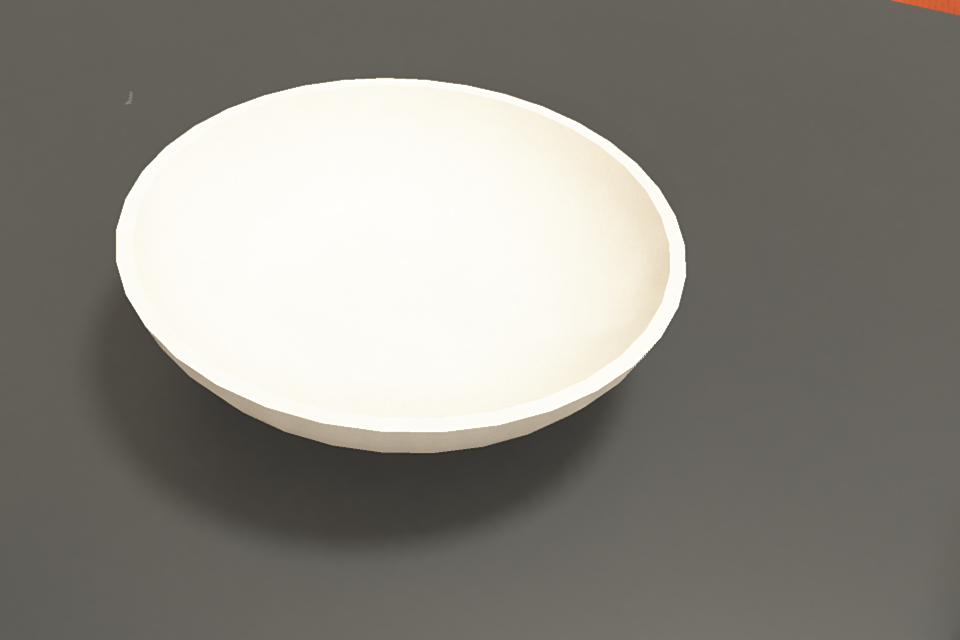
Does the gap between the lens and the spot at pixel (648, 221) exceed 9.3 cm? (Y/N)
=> Y
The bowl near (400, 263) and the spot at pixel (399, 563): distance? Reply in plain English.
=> roughly 7.6 cm
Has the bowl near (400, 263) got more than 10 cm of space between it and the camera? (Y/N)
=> Y
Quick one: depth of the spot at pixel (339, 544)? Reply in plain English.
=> 19.0 cm, roughly.
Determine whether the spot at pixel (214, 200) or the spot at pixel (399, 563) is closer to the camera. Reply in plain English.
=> The spot at pixel (399, 563) is closer.
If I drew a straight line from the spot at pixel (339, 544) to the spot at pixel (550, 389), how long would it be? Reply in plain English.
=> It comes to 5.0 cm.
